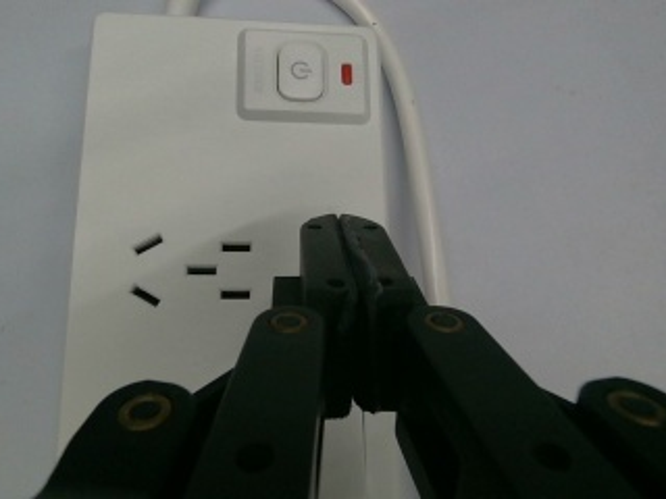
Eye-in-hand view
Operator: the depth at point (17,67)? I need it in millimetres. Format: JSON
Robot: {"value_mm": 145}
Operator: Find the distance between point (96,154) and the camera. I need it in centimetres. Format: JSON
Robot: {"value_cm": 12.0}
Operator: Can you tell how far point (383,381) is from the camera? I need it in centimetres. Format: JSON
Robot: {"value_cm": 8.1}
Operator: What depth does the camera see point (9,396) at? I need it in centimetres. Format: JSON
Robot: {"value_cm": 12.7}
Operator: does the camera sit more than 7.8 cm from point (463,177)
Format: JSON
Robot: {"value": true}
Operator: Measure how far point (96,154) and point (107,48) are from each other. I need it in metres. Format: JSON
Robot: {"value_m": 0.032}
